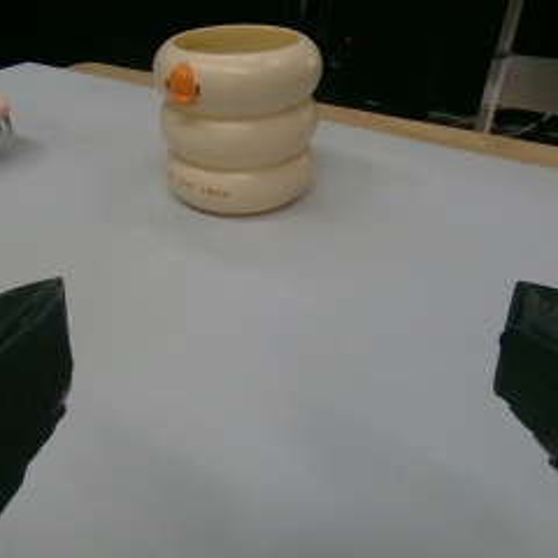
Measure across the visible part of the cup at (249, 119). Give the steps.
Physical size ≈ 9.6 cm
Edge pixels: (161, 119), (317, 119)
Size in the image = 317 - 161 = 156 px
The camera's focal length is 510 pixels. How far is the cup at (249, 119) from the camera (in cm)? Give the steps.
Depth = focal length × physical size / size in the image = 510 × 9.6 / 156 = 31.4 cm
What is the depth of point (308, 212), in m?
0.33
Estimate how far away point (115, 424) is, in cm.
20.4
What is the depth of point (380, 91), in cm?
197.3
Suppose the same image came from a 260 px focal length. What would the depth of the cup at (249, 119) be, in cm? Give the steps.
Depth = focal length × physical size / size in the image = 260 × 9.6 / 156 = 16.0 cm
